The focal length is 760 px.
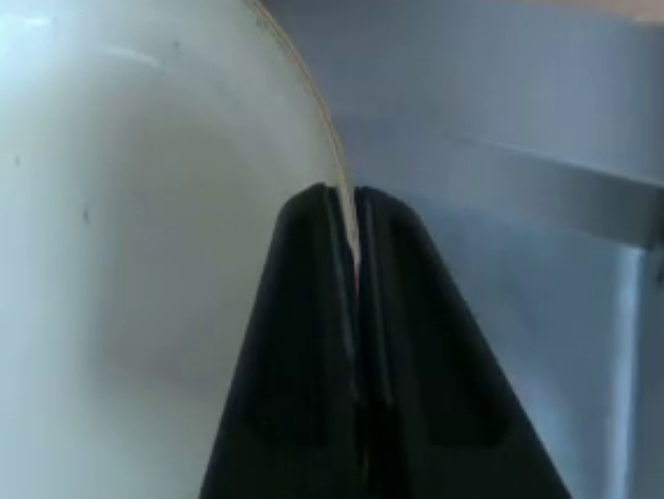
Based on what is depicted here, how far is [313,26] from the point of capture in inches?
23.27

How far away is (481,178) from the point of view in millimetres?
863

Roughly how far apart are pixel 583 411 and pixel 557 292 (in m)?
0.145

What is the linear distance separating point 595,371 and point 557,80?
44.5 cm

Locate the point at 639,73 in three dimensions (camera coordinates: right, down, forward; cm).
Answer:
(21.8, -12.5, 54.8)

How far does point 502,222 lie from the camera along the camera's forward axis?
88.7 cm

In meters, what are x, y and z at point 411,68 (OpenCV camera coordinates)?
(0.059, -0.137, 0.576)

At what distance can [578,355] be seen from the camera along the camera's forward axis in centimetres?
89.3

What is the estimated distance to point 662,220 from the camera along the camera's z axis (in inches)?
31.56

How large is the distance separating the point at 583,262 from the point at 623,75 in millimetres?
362

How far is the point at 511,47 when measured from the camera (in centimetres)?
56.4

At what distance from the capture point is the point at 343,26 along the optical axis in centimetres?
58.5

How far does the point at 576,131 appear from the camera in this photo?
553 millimetres

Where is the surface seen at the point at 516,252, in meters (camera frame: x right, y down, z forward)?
(0.211, 0.003, 0.890)

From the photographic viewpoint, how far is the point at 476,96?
567mm
